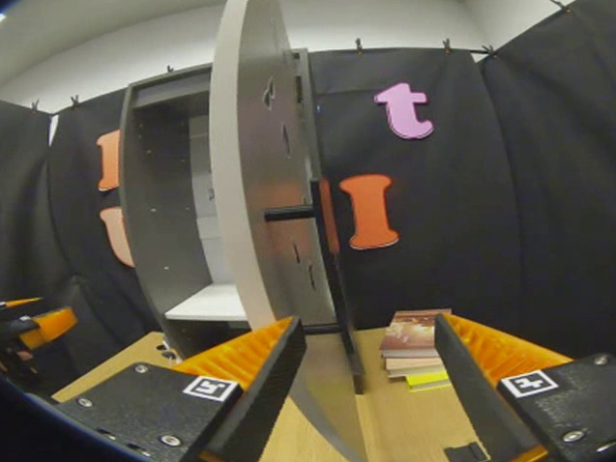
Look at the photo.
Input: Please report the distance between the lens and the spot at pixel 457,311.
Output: Approx. 104.8 centimeters.
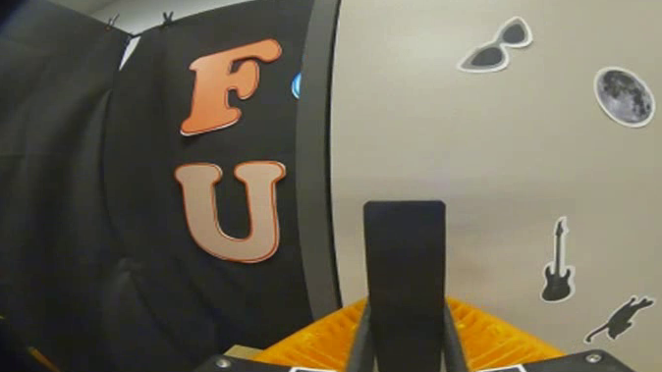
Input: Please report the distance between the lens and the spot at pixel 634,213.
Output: Approx. 11.8 centimeters.
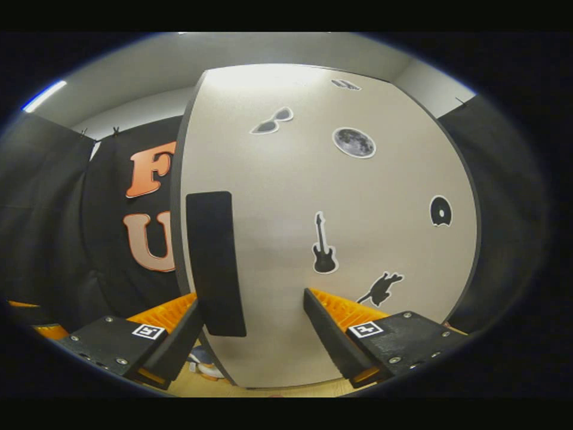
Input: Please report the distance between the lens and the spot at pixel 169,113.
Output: Approx. 117.7 centimeters.
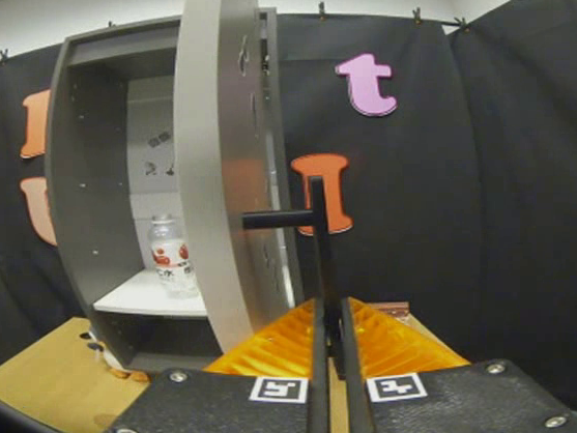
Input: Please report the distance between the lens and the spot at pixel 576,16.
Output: Approx. 53.2 centimeters.
